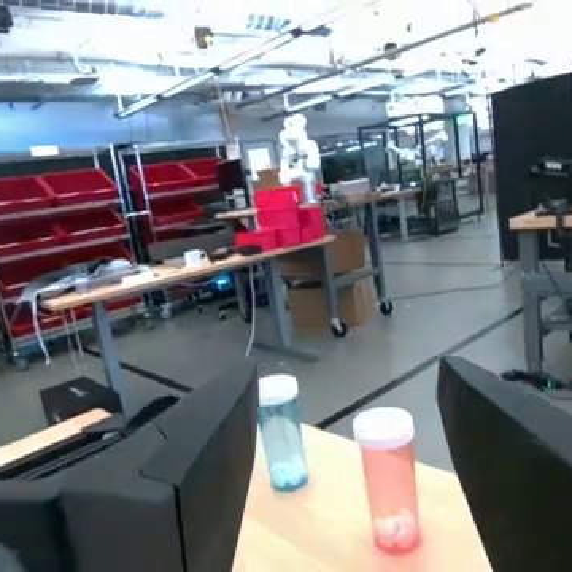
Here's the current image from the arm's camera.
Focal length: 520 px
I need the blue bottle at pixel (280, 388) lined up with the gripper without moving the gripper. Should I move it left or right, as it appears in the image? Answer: right
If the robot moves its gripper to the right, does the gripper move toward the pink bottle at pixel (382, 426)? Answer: Yes.
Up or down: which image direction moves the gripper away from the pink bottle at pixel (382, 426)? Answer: up
